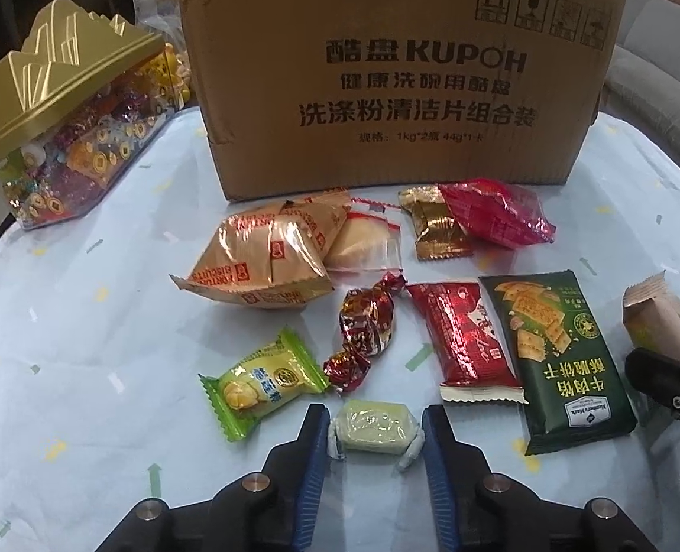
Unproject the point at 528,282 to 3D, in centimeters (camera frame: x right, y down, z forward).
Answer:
(8.6, 0.1, 15.2)

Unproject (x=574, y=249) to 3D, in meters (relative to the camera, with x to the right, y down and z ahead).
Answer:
(0.132, -0.019, 0.176)

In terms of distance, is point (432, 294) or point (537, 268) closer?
point (432, 294)

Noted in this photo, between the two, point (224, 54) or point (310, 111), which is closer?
point (224, 54)

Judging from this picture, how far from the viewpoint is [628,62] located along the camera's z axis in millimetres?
739

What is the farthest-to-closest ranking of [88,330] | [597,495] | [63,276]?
[63,276] → [88,330] → [597,495]

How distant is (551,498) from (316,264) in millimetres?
121

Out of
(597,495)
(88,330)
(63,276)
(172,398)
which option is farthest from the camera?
(63,276)

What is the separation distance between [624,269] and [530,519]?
0.176 metres

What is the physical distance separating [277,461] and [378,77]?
170 millimetres

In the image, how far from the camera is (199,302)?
0.549ft

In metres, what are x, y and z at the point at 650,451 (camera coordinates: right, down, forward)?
(0.129, 0.069, 0.096)

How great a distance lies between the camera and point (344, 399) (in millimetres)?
130

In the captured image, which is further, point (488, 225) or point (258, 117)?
point (258, 117)

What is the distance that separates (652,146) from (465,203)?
0.333 m

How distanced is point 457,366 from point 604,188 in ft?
0.695

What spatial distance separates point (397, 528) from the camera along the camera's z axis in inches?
3.79

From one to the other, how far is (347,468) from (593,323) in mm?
122

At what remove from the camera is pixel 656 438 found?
0.099 metres

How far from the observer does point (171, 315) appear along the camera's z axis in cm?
16.4

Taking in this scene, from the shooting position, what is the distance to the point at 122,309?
0.169 meters

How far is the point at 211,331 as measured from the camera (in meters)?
0.156

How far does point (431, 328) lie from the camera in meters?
0.139
